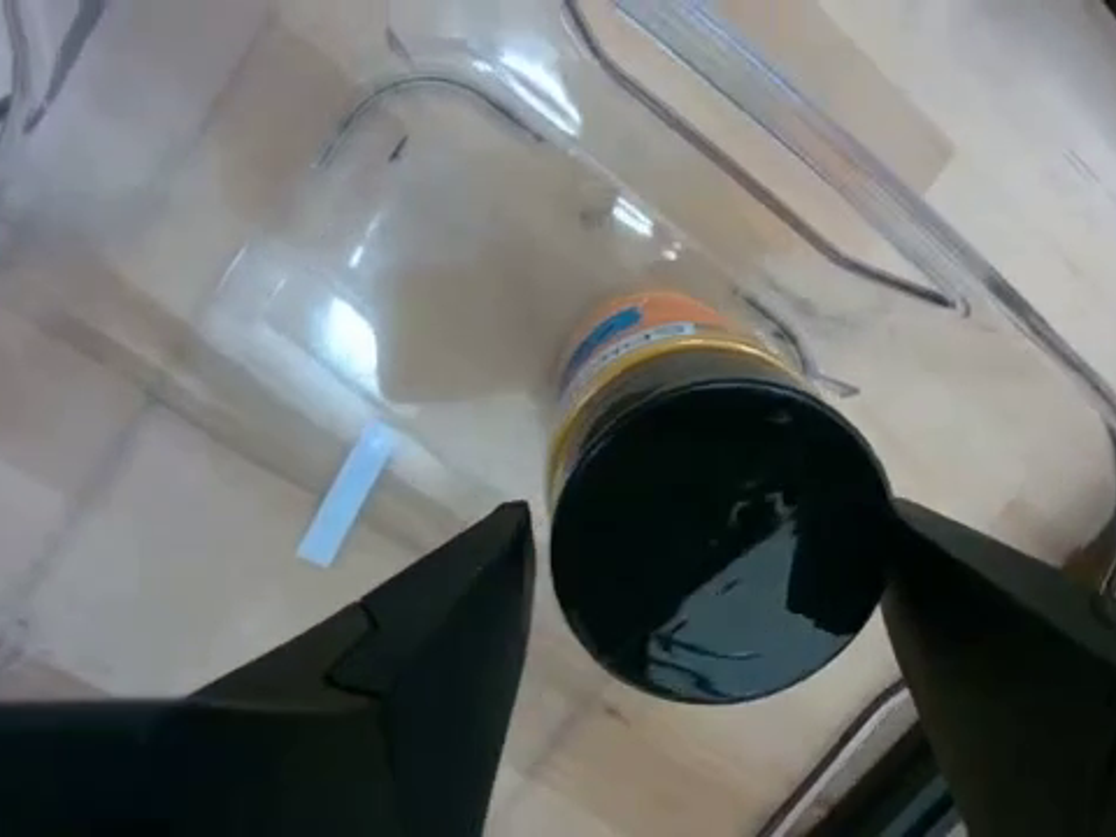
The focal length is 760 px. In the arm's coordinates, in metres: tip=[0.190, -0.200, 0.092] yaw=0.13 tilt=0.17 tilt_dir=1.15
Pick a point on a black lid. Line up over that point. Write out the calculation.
Black lid: pixel (719, 554)
Going straight down, the gripper lands at: (721, 545)
Gap right in the picture ≈ -0.002 m
Gap up in the picture ≈ 0.001 m
Picture right, in the arm's axes = (cos(yaw), sin(yaw)) = (cos(0.13), sin(0.13)) = (0.992, 0.130)
Picture up, in the arm's axes = (-sin(yaw), cos(yaw)) = (-0.130, 0.992)
Move = gap right · picture right + gap up · picture up = -0.002 · (0.992, 0.130) + 0.001 · (-0.130, 0.992) = (-0.002, 0.001) m
Target = tip + move = (0.190, -0.200) + (-0.002, 0.001) = (0.188, -0.199) m
Distance to move = √((-0.002)² + 0.001²) = 0.002 m
Lined up to begin with (within 0.02 m)? 0.002 < 0.02, so yes
